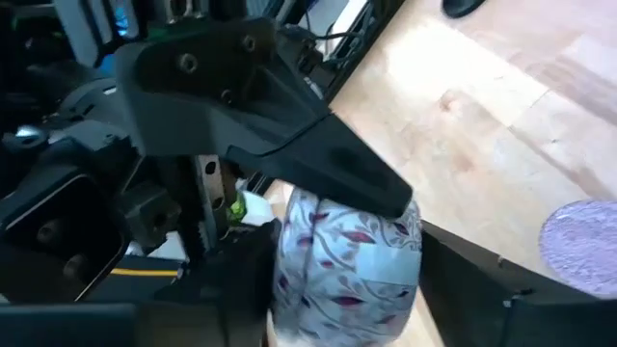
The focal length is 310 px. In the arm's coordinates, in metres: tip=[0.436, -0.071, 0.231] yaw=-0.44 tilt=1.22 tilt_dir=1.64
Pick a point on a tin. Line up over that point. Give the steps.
Tin: pixel (348, 265)
Where the gripper would land: (584, 314)
Error right in the picture ~ 0.017 m (measured parallel to the ground, though from here the point appears left of the landing spot)
Error up in the picture ~ -0.021 m (measured parallel to the ground, though from here the point appears above the landing spot)
Picture right, in the arm's axes = (cos(yaw), sin(yaw)) = (cos(-0.44), sin(-0.44)) = (0.905, -0.426)
Picture up, in the arm's axes = (-sin(yaw), cos(yaw)) = (0.426, 0.905)
Move = error right * picture right + error up * picture up = 0.017 * (0.905, -0.426) + (-0.021) * (0.426, 0.905) = (0.006, -0.026) m
New position = tip + move = (0.436, -0.071) + (0.006, -0.026) = (0.442, -0.097) m
Length of the move = sqrt(0.006**2 + (-0.026)**2) = 0.027 m
Already lined up (within 0.02 m)? 0.027 >= 0.02, so no
